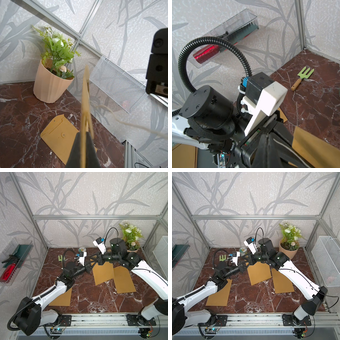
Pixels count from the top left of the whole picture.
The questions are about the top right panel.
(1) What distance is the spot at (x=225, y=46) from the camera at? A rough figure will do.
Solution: 140 mm
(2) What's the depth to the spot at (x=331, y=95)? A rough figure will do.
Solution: 423 mm
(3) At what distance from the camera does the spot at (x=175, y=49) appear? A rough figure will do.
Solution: 498 mm
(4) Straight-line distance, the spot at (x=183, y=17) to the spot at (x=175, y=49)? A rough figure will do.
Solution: 144 mm
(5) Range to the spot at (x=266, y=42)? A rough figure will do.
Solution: 634 mm
